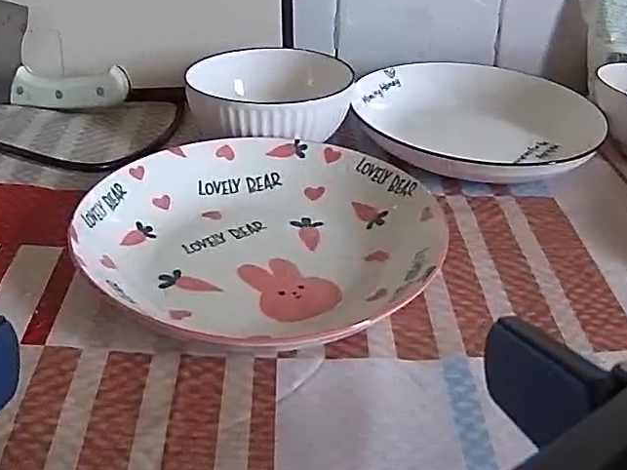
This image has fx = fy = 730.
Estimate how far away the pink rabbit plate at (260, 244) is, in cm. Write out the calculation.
Physical span ≈ 19.4 cm
Edge pixels: (69, 244), (447, 244)
Span in pixels = 447 - 69 = 378 px
Distance from the camera = focal length * physical span / span in pixels = 730 * 19.4 / 378 = 37.5 cm
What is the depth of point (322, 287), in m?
0.370
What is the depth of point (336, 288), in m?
0.370
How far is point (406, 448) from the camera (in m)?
0.277
